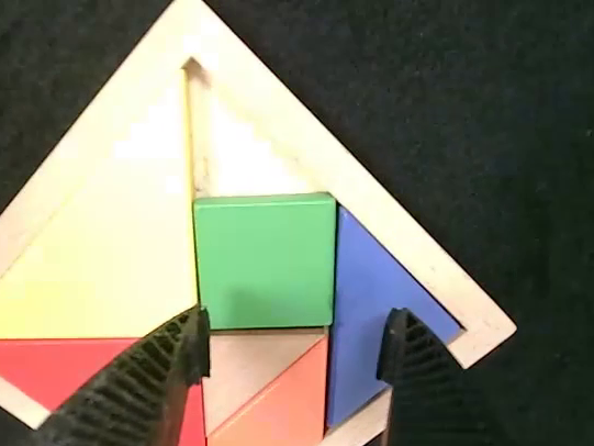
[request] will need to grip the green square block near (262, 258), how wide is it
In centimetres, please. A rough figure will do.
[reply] 4cm.
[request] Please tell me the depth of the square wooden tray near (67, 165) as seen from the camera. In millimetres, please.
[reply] 127mm.
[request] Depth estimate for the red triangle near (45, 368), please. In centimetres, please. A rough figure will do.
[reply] 15cm.
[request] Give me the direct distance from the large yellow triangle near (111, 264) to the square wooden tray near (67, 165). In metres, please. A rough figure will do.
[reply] 0.03m.
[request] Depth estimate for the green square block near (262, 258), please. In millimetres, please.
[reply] 136mm.
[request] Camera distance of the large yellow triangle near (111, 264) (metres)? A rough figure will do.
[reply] 0.14m.
